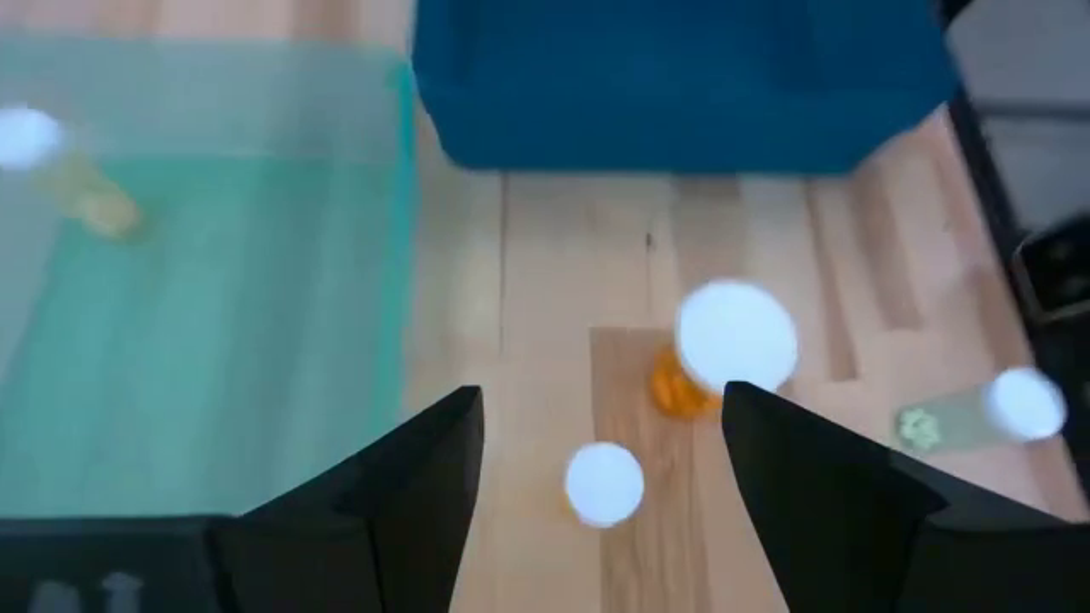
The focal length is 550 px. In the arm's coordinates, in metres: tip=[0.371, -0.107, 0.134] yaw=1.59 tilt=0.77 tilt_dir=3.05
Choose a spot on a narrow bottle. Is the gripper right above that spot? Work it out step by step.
Narrow bottle: at (603, 482)
Where the gripper would land: (541, 489)
Offset right in the picture ~ 0.015 m
Offset up in the picture ~ -0.004 m
Picture right, in the arm's axes = (cos(yaw), sin(yaw)) = (cos(1.59), sin(1.59)) = (-0.019, 1.000)
Picture up, in the arm's axes = (-sin(yaw), cos(yaw)) = (-1.000, -0.019)
Move = offset right * picture right + offset up * picture up = 0.015 * (-0.019, 1.000) + (-0.004) * (-1.000, -0.019) = (0.004, 0.015) m
Target = tip + move = (0.371, -0.107) + (0.004, 0.015) = (0.375, -0.092) m
Length of the move = sqrt(0.004**2 + 0.015**2) = 0.016 m
Lined up (within 0.02 m)? 0.016 < 0.02, so yes
